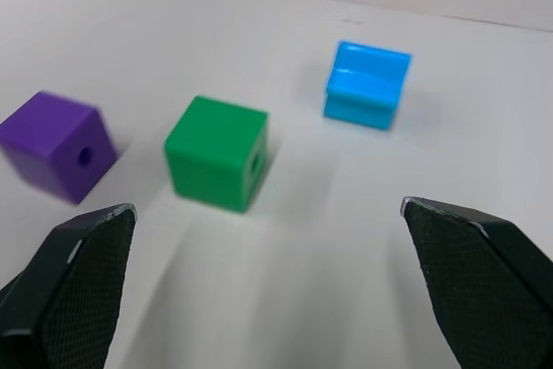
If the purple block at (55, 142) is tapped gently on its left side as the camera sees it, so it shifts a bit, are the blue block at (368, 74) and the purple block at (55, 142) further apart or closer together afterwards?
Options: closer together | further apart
closer together
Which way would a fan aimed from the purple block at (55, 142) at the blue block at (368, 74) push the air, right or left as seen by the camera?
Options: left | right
right
